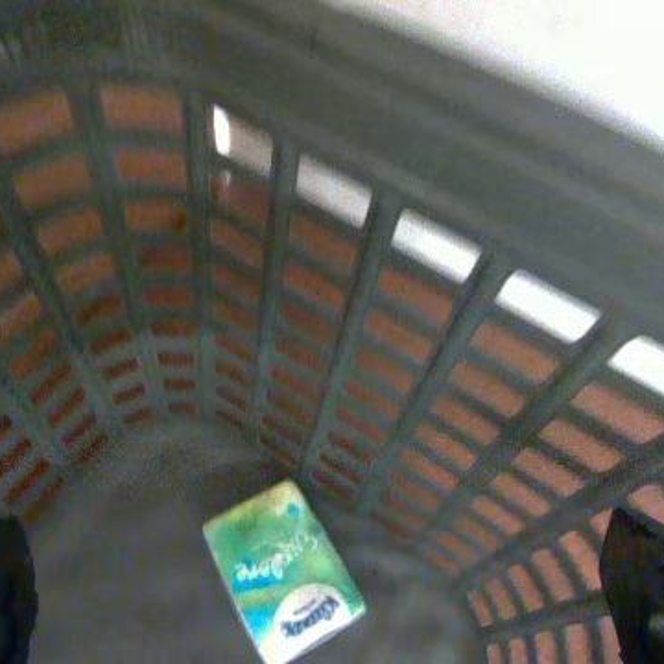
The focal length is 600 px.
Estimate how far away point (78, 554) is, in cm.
31.0
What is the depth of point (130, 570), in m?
0.311
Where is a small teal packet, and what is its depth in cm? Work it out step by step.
Location: (288, 581)
Opposite edges: (232, 599), (331, 546)
Size in the image = √((331 − 232)² + (599 − 546)²) = 112 px
Physical size ≈ 5.5 cm
Distance = focal length × physical size / size in the image = 600 × 5.5 / 112 = 29.5 cm
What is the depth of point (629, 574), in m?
0.086
